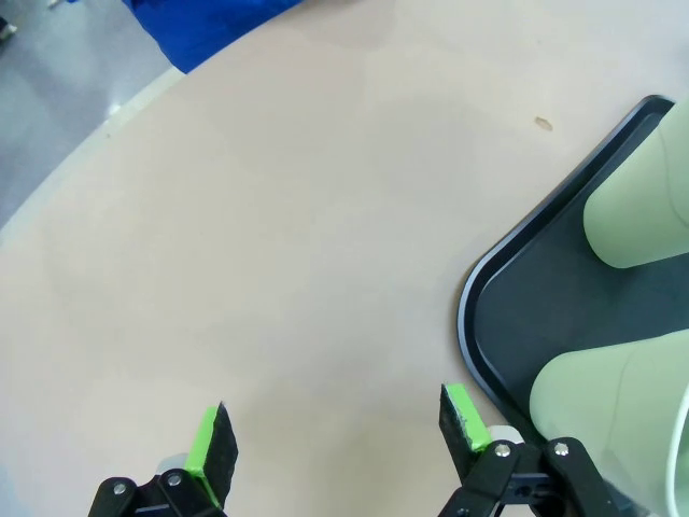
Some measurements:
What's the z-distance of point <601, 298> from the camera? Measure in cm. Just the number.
24
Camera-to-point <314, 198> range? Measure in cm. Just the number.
27
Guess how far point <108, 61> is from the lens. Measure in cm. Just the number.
144
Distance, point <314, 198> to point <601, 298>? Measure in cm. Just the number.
22
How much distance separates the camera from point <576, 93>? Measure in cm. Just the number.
27
